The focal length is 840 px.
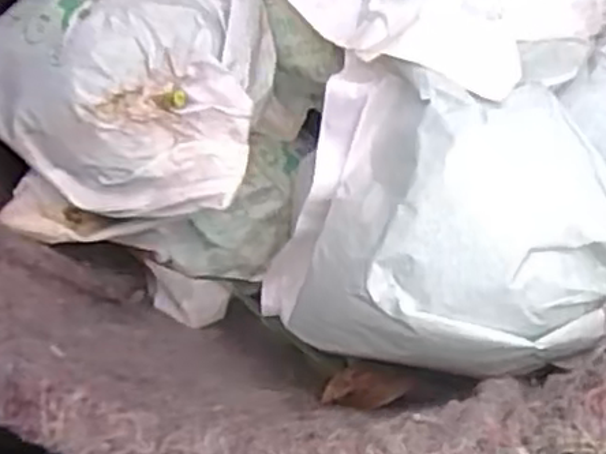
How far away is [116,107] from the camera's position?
0.286 m

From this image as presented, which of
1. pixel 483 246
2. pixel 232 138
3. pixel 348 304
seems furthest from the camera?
pixel 232 138

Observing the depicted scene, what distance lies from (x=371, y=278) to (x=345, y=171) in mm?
48

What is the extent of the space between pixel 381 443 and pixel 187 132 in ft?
0.435

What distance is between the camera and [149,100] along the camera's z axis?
11.39 inches

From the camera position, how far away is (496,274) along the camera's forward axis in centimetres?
23.5

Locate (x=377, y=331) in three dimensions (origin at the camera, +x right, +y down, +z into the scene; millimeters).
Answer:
(24, 33, 261)

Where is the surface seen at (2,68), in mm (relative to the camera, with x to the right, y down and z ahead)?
(-97, -53, 305)

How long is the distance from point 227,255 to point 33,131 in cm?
8.3

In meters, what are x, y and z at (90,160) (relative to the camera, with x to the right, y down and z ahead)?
(-0.067, -0.022, 0.295)

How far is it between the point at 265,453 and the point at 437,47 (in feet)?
0.429

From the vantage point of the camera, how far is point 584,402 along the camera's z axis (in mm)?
207

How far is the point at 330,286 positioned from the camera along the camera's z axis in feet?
0.887

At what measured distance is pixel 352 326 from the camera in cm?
26.8

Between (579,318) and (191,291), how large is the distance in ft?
0.545

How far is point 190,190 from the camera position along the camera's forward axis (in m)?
0.300

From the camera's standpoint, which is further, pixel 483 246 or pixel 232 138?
pixel 232 138

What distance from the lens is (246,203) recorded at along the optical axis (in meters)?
0.340

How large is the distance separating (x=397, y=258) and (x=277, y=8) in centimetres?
12.4

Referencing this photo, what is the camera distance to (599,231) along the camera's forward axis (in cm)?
23.6

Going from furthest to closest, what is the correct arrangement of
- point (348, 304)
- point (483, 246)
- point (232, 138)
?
point (232, 138)
point (348, 304)
point (483, 246)

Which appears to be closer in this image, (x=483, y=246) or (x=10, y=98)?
(x=483, y=246)
